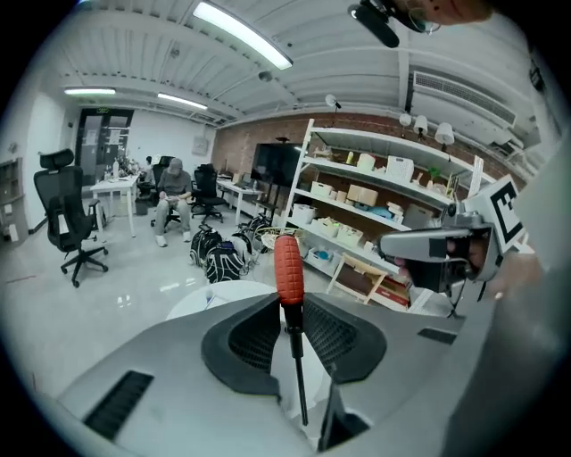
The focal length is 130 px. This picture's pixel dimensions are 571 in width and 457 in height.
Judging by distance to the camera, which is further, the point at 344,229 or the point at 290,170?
the point at 290,170

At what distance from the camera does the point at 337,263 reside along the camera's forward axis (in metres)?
1.48

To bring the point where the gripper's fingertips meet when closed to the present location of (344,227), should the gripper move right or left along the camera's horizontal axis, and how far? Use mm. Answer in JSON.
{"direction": "right", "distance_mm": 628}

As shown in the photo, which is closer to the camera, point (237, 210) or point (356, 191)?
point (356, 191)

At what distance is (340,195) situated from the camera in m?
1.41

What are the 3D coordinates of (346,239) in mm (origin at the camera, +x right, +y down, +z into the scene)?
(636, 135, 1377)

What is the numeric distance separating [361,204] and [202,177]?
274.6 centimetres

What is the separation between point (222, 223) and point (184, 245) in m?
0.99

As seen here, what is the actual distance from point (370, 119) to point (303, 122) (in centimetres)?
116.8

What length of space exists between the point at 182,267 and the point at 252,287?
123.8cm

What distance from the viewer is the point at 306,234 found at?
2.28m

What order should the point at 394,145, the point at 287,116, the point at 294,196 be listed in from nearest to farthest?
the point at 394,145, the point at 294,196, the point at 287,116

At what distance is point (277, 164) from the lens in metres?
2.03

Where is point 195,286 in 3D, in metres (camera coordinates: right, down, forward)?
(-0.872, 0.562, 1.075)

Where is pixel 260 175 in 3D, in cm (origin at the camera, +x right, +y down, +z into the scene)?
(-49.1, -92.7, 229.1)

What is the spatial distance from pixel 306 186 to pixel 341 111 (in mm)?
1478

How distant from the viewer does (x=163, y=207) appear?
1.32 meters

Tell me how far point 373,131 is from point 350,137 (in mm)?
635

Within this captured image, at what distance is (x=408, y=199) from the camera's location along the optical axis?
1.36 metres

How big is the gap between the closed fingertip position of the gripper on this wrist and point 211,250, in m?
1.23

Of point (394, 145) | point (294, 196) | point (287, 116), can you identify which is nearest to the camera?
point (394, 145)

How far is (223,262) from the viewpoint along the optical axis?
1.12 metres

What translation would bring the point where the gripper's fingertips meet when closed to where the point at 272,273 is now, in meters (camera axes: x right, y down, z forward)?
(-0.186, 0.500, 1.435)

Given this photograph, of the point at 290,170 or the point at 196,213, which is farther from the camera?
the point at 196,213

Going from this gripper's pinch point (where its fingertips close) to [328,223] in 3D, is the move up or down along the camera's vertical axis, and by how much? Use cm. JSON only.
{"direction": "up", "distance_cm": 9.4}

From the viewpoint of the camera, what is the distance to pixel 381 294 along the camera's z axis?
1.25 meters

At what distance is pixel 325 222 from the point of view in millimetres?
1512
